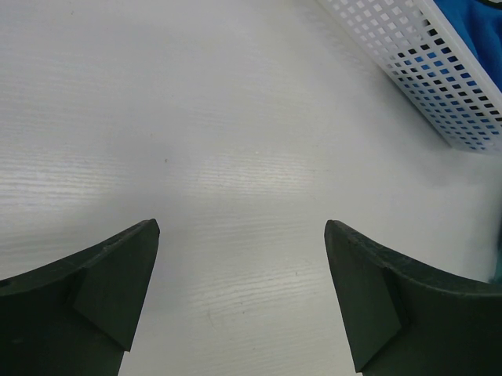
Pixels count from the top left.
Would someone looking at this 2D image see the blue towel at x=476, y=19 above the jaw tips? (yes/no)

yes

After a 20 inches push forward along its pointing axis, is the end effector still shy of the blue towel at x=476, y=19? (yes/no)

no

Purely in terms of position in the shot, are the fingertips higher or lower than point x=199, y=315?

higher

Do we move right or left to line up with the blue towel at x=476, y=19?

right

